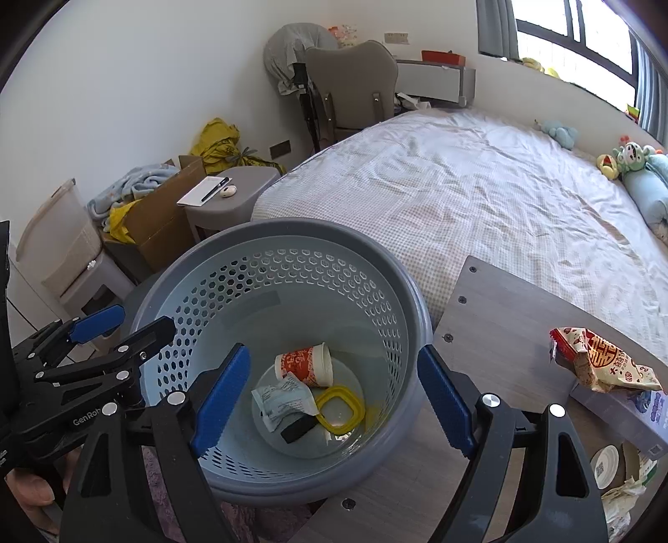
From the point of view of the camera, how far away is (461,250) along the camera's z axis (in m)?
0.38

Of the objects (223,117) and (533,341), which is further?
(223,117)

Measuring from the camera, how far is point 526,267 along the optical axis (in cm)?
34.1

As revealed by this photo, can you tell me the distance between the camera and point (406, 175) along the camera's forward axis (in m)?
0.55

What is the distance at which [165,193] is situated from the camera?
74.3cm

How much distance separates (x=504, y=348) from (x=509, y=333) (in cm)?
1.7

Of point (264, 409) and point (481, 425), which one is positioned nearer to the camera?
point (481, 425)

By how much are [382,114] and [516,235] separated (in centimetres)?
94.1

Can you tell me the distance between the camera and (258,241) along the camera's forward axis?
27.5 cm

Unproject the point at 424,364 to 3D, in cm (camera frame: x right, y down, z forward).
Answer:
(4.1, 3.9, 10.8)

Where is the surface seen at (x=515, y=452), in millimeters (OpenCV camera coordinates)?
(131, 124, 118)

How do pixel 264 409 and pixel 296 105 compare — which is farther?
pixel 296 105

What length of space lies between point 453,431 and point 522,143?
1166 millimetres

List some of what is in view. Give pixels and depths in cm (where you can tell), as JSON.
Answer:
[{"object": "pale blue wipes pack", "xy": [284, 403], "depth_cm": 34.0}, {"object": "red snack bag", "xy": [601, 359]}, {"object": "grey perforated trash basket", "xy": [292, 234], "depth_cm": 27.2}, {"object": "red-and-white paper cup", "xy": [304, 364], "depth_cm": 36.4}, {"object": "wooden table", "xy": [514, 318], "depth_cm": 18.8}, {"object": "yellow ring lid", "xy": [339, 407]}]

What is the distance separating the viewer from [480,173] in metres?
0.55

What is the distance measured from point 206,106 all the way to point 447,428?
144.5cm

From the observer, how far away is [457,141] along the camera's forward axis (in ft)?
2.31

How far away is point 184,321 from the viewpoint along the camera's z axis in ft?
0.82
